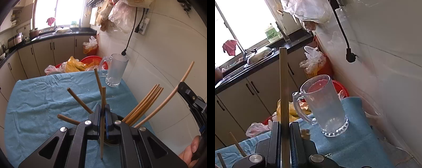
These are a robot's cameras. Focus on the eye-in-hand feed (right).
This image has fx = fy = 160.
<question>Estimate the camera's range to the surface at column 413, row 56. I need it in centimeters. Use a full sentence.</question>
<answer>The depth of the surface at column 413, row 56 is 27.0 cm.</answer>
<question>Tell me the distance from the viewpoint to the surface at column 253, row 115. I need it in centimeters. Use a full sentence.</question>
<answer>The surface at column 253, row 115 sits 151.1 cm from the camera.</answer>
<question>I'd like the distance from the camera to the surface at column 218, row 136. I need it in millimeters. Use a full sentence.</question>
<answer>Relative to the camera, the surface at column 218, row 136 sits at a depth of 1524 mm.</answer>
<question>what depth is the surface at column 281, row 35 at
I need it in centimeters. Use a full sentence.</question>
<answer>The range from the camera to the surface at column 281, row 35 is 182.8 cm.</answer>
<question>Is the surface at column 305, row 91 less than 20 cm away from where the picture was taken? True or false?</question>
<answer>false</answer>
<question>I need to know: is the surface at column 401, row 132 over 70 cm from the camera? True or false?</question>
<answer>false</answer>
